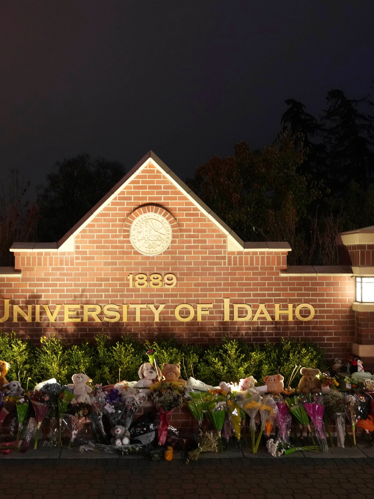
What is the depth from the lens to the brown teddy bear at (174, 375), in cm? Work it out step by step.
Edge pixels: (162, 381), (185, 381)
Real size parallel to the image plane ≈ 28.0 cm
Size in the image = 185 - 162 = 23 px
Focal length ≈ 560 px
Distance from the camera = focal length * real size / size in the image = 560 * 28.0 / 23 = 681.7 cm
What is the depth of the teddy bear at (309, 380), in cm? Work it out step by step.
Edge pixels: (308, 367), (308, 393)
Real size parallel to the image plane ≈ 30.2 cm
Size in the image = 393 - 367 = 26 px
Distance from the camera = focal length * real size / size in the image = 560 * 30.2 / 26 = 650.5 cm
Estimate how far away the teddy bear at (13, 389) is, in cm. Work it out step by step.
Edge pixels: (3, 388), (23, 388)
Real size parallel to the image plane ≈ 22.7 cm
Size in the image = 23 - 3 = 20 px
Distance from the camera = focal length * real size / size in the image = 560 * 22.7 / 20 = 635.6 cm
